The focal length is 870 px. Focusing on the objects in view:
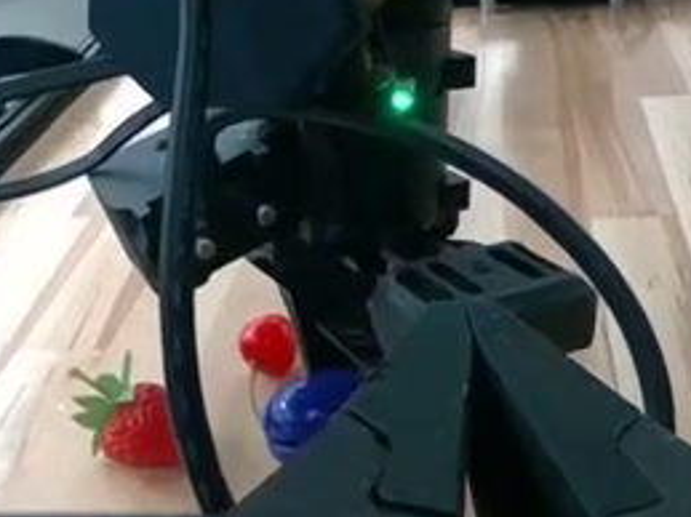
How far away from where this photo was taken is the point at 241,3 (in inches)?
7.84

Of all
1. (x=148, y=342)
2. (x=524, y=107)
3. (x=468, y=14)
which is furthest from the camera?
(x=468, y=14)

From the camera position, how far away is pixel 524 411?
7.6 centimetres

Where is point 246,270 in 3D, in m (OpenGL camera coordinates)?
(-0.047, -0.005, -0.420)

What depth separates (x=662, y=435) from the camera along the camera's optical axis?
0.070 metres

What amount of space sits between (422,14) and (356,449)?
0.192 m

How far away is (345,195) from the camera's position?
25.1 centimetres

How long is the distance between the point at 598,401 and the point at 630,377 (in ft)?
0.888

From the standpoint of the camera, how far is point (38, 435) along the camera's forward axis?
348mm

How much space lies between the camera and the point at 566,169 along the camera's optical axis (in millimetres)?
472

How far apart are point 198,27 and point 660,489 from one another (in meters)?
0.160

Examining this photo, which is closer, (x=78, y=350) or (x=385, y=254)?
(x=385, y=254)

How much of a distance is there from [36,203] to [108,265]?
93 millimetres

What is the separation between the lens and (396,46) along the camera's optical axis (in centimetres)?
24.1

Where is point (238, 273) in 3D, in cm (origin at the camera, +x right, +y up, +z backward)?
(-5.0, -0.6, -41.9)

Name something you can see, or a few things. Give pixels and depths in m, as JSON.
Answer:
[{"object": "strawberry", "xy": [140, 422], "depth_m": 0.326}]

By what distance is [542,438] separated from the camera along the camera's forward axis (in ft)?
0.232

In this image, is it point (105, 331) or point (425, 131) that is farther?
point (105, 331)
